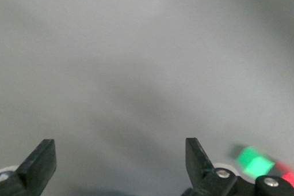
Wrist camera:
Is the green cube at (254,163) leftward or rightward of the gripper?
right

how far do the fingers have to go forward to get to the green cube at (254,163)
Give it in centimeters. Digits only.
25.5

